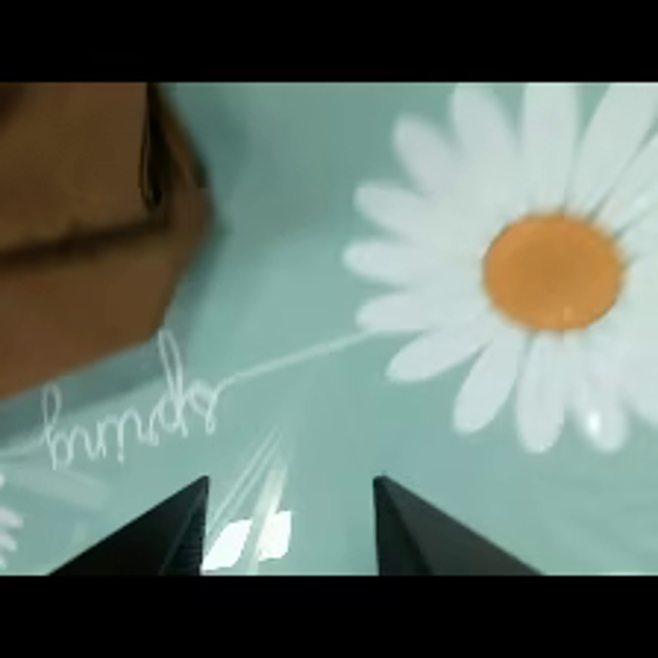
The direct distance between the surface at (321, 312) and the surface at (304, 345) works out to 15 mm.
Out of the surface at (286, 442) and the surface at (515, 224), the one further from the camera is the surface at (286, 442).
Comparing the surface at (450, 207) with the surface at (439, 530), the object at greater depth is the surface at (450, 207).
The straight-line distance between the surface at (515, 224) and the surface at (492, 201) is 10 mm.
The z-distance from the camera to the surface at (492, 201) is 211 mm.
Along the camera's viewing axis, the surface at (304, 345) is 254 mm out.
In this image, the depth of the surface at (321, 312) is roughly 246 mm.
